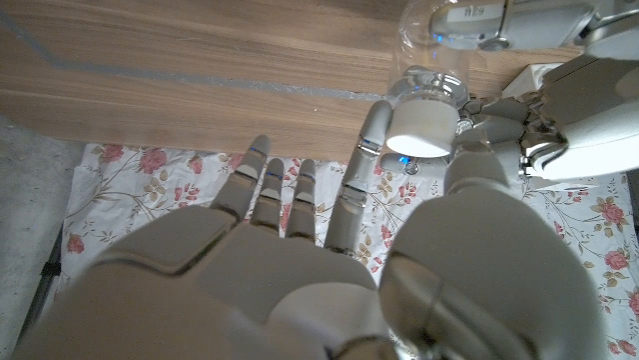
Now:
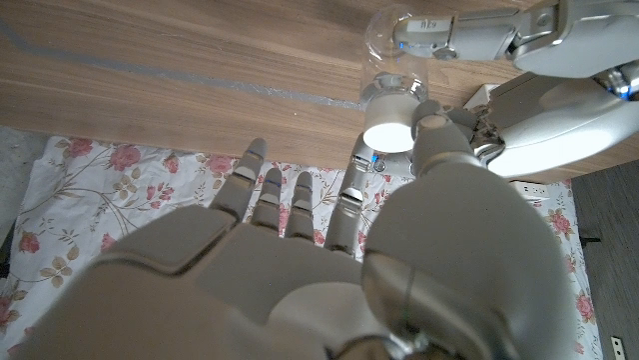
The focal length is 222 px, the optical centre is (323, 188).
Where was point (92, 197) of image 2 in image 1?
[126, 200]
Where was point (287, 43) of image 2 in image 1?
[306, 37]
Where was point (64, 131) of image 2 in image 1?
[98, 138]
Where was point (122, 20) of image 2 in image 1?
[141, 28]
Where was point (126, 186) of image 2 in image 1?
[155, 188]
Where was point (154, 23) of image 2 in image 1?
[171, 28]
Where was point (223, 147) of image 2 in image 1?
[243, 146]
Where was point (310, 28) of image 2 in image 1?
[330, 19]
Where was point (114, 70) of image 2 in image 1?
[137, 78]
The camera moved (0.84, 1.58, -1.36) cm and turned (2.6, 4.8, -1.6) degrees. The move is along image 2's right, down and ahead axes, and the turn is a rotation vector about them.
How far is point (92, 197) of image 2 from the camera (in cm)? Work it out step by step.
Match in image 1: (126, 200)
Lens distortion: small
With the camera's turn undone = (126, 200) rotated by (-2.6, -4.8, 1.6) degrees = (89, 205)
Parallax in y = 205 − 197 = 8 px, too small to triangulate
Estimated depth ≈ 47.5 cm
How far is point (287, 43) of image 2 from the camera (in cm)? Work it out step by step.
Match in image 1: (306, 37)
Lens distortion: small, but non-square pixels can throw off triangulation
Estimated depth ≈ 28.2 cm
